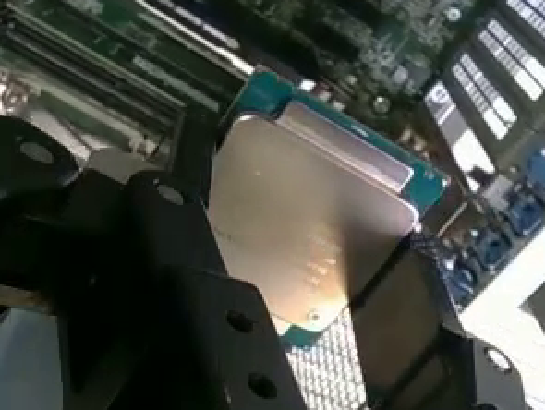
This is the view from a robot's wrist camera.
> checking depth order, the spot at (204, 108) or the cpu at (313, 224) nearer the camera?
the cpu at (313, 224)
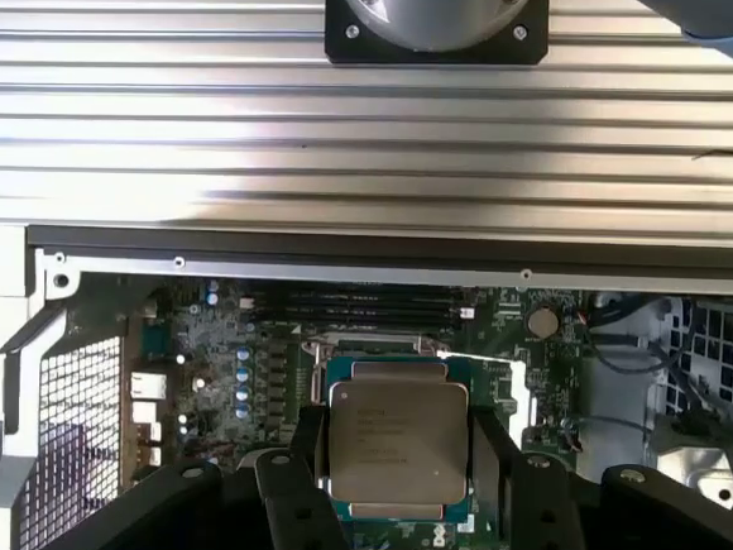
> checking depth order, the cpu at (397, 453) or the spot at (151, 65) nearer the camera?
the cpu at (397, 453)
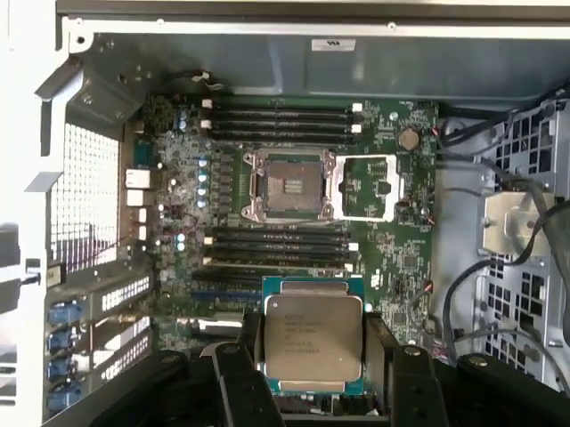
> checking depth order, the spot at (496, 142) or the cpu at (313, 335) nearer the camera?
the cpu at (313, 335)
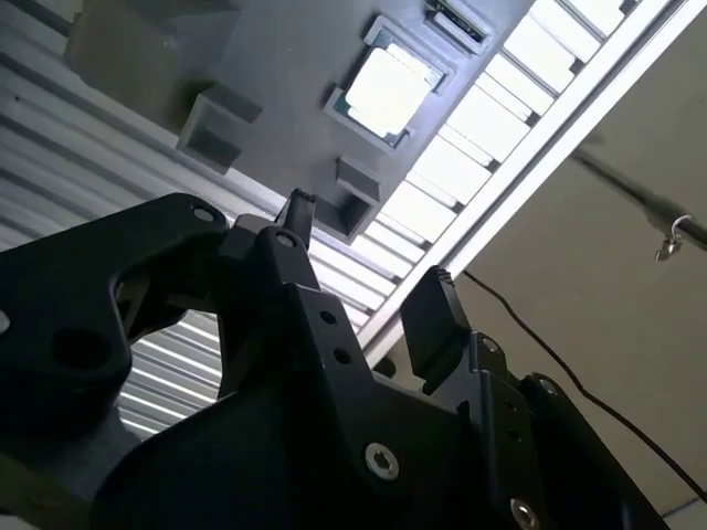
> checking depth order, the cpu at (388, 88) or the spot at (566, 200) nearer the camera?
the cpu at (388, 88)
